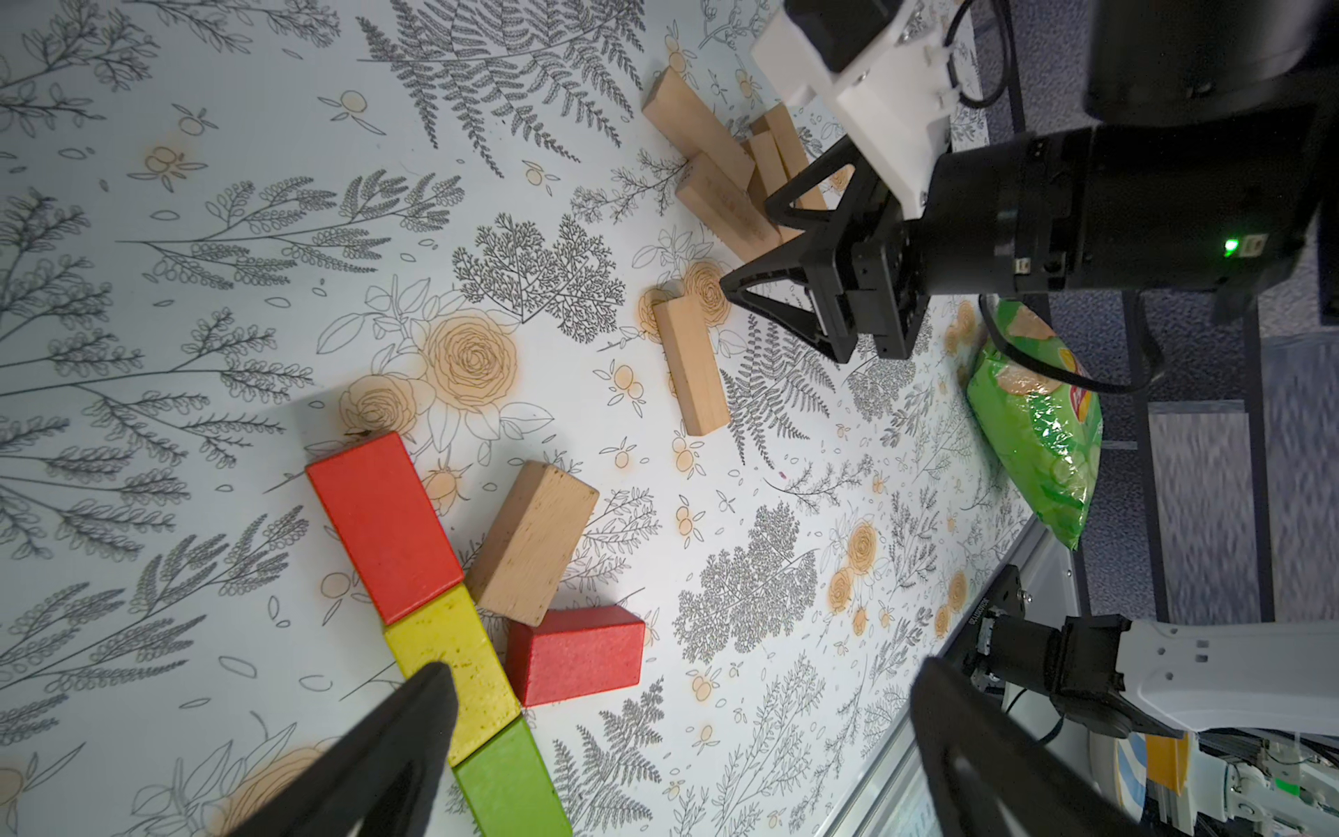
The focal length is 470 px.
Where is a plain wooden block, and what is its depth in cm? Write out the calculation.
Position in the image: (537, 530)
Edge pixels: (493, 525), (569, 560)
Span in pixels = √((569 - 493)² + (560 - 525)²) = 84 px
True span ≈ 3.6 cm
Distance from the camera = focal length · true span / span in pixels = 470 · 3.6 / 84 = 20.1 cm
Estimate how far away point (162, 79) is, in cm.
15.6
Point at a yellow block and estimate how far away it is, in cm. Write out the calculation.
Position in the image: (439, 632)
Edge pixels: (422, 607), (490, 738)
Span in pixels = √((490 - 422)² + (738 - 607)²) = 148 px
True span ≈ 5.8 cm
Distance from the camera = focal length · true span / span in pixels = 470 · 5.8 / 148 = 18.4 cm
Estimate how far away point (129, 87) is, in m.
0.152
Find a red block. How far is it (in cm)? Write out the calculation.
Position in the image: (369, 489)
Edge pixels: (350, 449), (428, 601)
Span in pixels = √((428 - 350)² + (601 - 449)²) = 171 px
True span ≈ 5.9 cm
Distance from the camera = focal length · true span / span in pixels = 470 · 5.9 / 171 = 16.2 cm
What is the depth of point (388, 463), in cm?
16.8
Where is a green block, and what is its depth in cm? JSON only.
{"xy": [504, 782], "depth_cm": 18.8}
